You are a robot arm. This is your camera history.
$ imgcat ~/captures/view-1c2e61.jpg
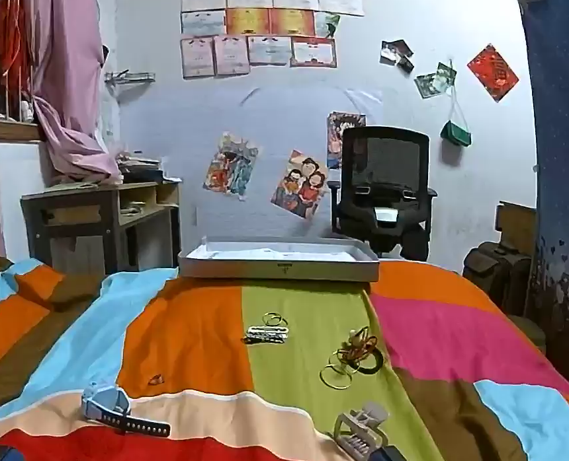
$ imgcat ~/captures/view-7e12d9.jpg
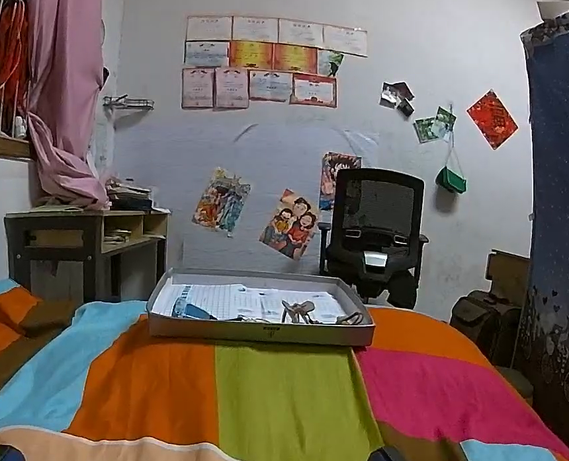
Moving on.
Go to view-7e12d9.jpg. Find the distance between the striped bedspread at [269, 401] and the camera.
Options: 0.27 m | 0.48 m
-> 0.48 m
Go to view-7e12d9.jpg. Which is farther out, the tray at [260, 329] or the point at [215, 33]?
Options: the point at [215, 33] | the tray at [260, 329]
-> the point at [215, 33]
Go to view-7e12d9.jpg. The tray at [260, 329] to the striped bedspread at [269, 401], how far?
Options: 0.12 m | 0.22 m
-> 0.12 m
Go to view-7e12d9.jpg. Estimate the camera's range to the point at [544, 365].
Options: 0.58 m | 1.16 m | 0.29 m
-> 1.16 m
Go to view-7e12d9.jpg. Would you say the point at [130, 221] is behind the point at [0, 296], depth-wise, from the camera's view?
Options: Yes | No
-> Yes
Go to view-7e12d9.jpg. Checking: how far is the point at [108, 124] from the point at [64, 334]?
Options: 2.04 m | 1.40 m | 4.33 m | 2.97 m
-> 2.04 m
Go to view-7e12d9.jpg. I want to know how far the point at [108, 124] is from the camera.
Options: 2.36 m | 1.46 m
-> 2.36 m
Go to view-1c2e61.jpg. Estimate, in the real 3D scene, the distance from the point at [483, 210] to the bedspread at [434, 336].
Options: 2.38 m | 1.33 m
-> 2.38 m
